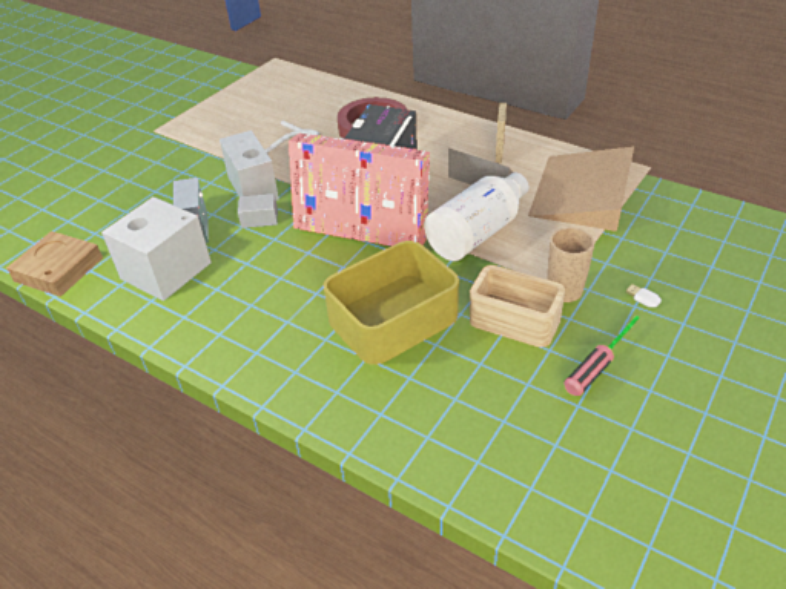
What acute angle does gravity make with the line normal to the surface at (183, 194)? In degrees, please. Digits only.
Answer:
0
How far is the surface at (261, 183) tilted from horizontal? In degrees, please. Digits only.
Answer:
90
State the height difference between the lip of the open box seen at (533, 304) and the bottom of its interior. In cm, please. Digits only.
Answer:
3.7
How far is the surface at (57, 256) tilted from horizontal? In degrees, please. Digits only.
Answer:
6
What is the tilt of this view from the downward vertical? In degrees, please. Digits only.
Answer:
47
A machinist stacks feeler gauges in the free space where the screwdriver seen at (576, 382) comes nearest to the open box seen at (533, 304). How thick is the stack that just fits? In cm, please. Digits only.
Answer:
4.2
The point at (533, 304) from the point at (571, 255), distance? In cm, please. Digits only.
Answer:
7.0
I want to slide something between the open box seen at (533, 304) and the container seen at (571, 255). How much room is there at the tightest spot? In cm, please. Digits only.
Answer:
1.6
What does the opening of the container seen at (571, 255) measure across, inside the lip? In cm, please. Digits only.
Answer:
4.0
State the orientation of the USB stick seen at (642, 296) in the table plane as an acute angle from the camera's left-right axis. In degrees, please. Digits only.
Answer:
45
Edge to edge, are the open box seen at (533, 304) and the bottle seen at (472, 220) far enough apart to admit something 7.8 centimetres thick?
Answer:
no
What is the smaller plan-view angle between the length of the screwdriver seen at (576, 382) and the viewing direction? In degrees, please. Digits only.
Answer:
45
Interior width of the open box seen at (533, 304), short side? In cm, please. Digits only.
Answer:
4.2
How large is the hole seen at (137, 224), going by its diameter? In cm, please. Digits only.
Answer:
2.3
